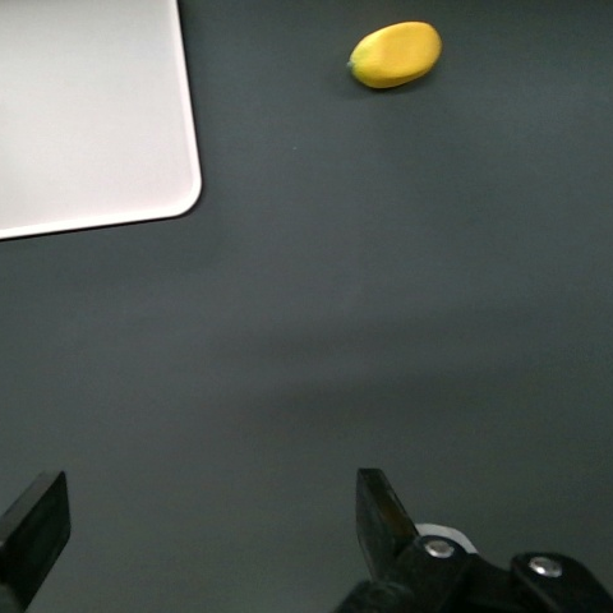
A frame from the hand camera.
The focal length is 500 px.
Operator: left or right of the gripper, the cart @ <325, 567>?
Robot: Not in the image
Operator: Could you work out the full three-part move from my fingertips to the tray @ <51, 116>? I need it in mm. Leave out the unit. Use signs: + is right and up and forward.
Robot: -175, +188, +355
